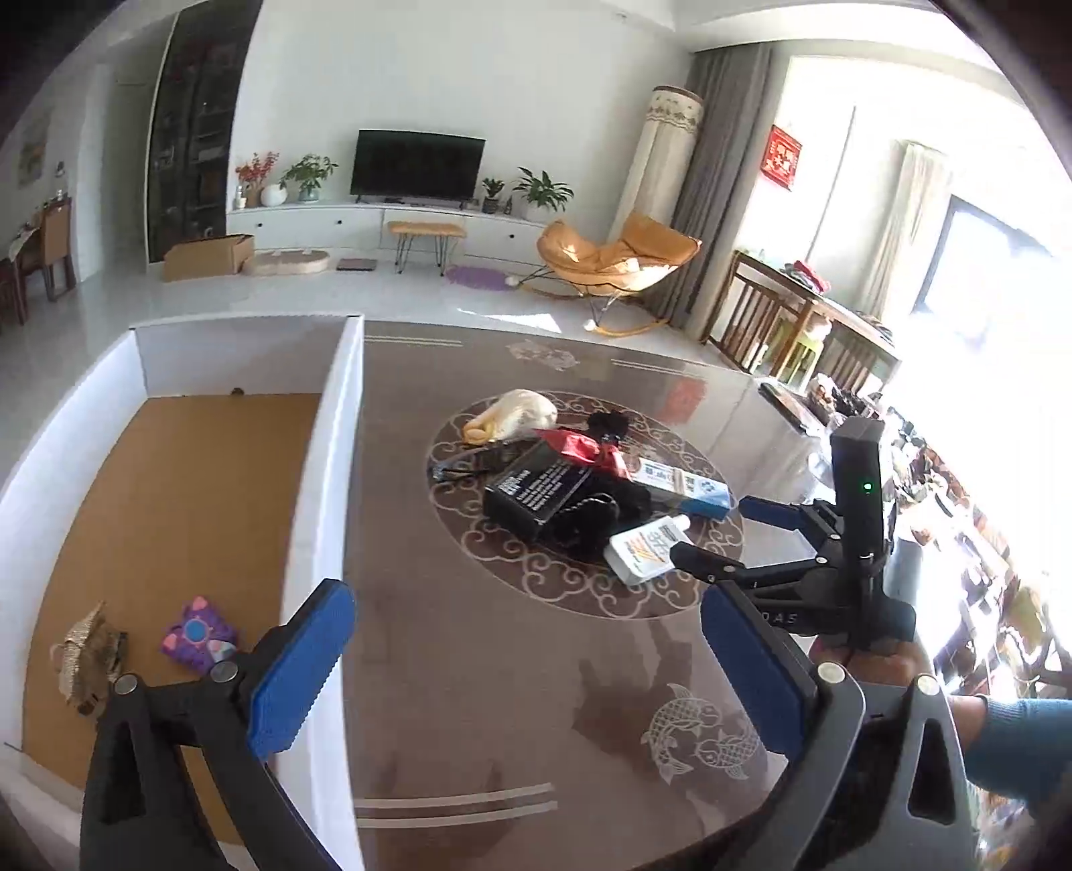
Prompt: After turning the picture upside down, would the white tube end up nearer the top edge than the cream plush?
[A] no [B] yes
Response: B

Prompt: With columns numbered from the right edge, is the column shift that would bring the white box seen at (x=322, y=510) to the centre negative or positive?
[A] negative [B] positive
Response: A

